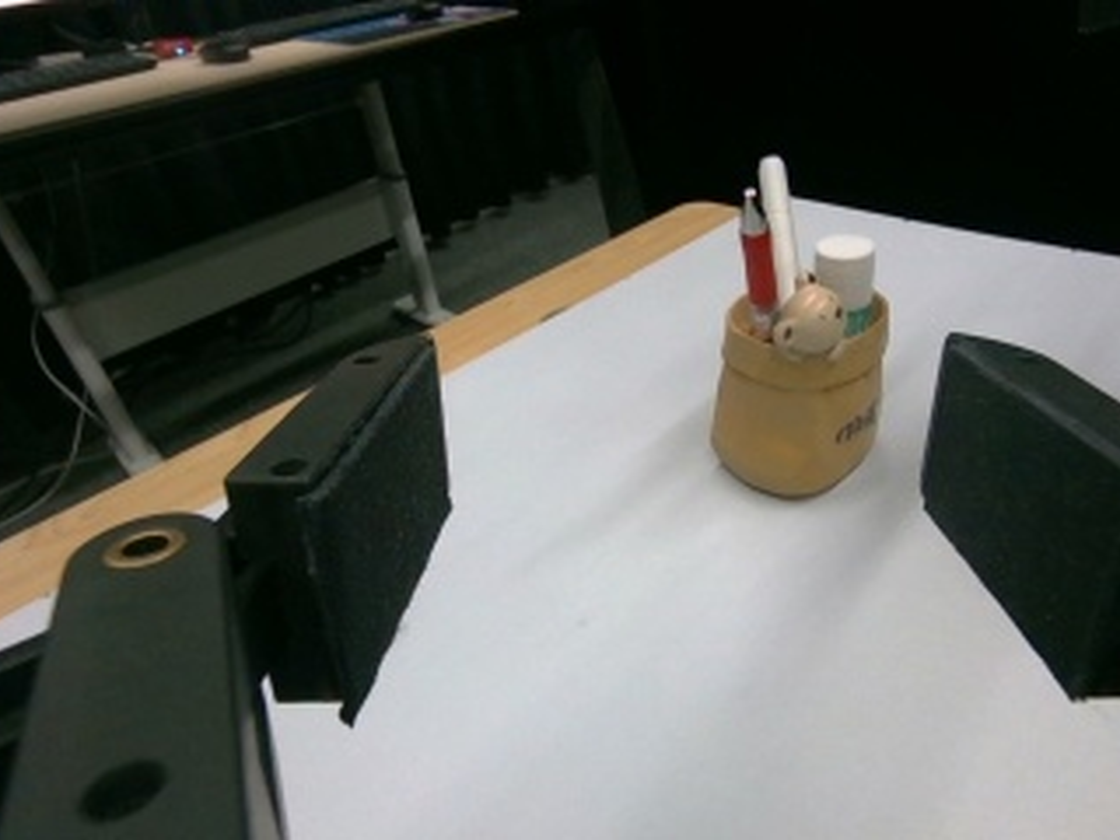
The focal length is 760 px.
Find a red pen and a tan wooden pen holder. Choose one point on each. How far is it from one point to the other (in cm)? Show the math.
Red pen: at (754, 222), depth ≈ 27.5 cm
Tan wooden pen holder: at (796, 421), depth ≈ 33.1 cm
Difference across the image ≈ 7.7 cm
Depth difference = 33.1 − 27.5 = 5.6 cm
Straight-line distance = √(difference across the image² + depth difference²) = √(7.7² + 5.6²) = 9.5 cm
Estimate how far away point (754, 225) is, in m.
0.276
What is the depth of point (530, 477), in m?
0.393
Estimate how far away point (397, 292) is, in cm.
223.7
